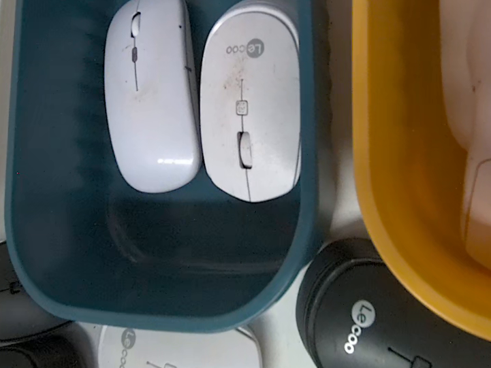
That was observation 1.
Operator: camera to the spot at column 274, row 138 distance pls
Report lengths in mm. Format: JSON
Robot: {"result_mm": 214}
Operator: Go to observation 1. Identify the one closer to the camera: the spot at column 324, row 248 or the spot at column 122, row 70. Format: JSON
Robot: {"result": "spot at column 324, row 248"}
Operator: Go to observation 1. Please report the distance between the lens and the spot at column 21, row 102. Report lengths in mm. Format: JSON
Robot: {"result_mm": 240}
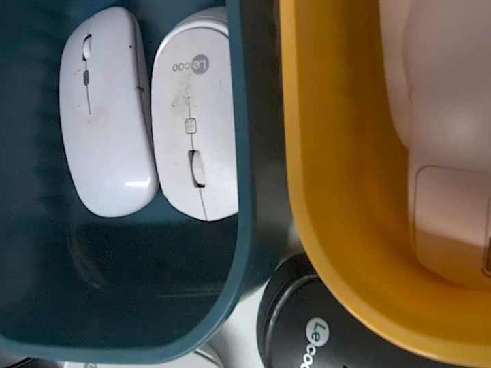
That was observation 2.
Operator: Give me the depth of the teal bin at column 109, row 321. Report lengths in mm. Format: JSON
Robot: {"result_mm": 221}
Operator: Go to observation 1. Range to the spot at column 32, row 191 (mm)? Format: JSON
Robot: {"result_mm": 243}
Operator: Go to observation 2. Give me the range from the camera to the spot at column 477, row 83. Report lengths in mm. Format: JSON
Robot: {"result_mm": 133}
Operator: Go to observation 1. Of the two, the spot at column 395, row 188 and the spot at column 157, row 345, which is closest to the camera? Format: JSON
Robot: {"result": "spot at column 395, row 188"}
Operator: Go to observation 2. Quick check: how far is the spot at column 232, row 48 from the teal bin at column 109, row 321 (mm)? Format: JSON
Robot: {"result_mm": 133}
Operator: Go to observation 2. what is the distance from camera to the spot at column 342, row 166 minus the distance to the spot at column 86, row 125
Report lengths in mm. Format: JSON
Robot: {"result_mm": -75}
